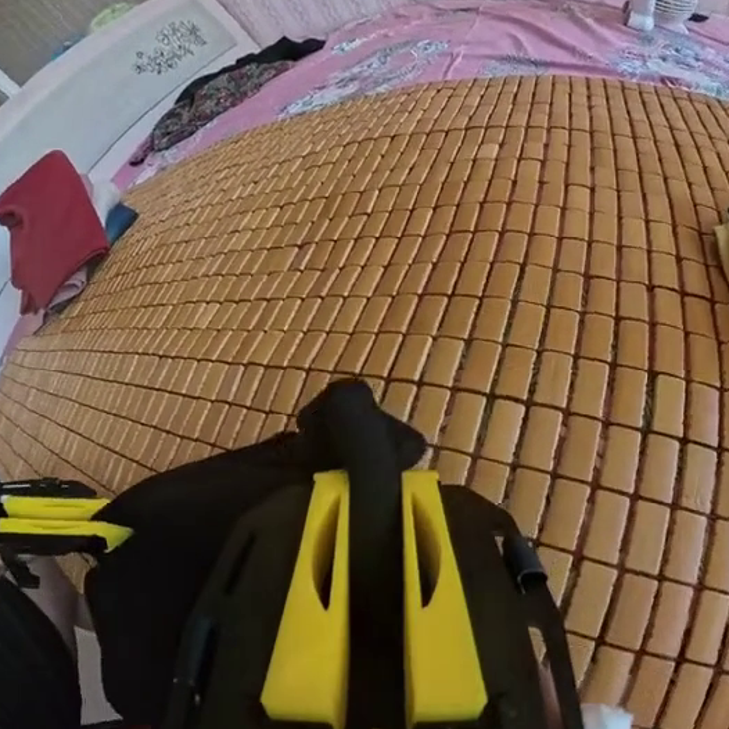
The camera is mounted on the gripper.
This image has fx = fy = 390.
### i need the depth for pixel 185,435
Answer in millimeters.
331

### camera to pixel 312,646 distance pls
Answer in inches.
2.2

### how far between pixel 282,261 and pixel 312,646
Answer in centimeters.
40.1

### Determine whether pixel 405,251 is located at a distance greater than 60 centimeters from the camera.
no

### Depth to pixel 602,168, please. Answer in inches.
12.6

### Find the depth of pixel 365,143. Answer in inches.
19.4

